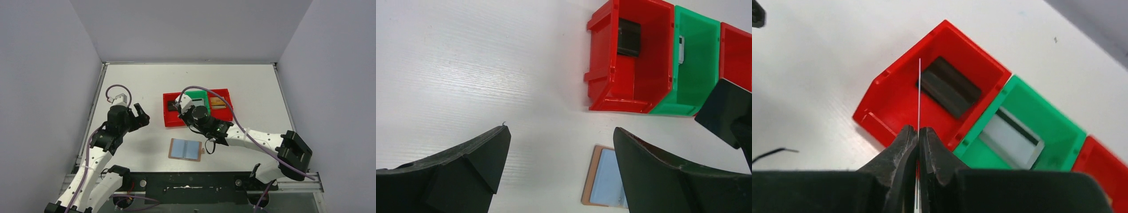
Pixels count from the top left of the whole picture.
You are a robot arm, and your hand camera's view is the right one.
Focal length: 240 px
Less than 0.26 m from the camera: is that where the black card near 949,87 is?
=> no
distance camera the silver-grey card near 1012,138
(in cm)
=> 35.1 cm
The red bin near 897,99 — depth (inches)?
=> 13.6 in
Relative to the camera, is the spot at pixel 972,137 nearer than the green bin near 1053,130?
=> yes
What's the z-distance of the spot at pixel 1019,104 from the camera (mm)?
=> 338 mm
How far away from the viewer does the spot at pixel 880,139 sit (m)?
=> 0.291 m
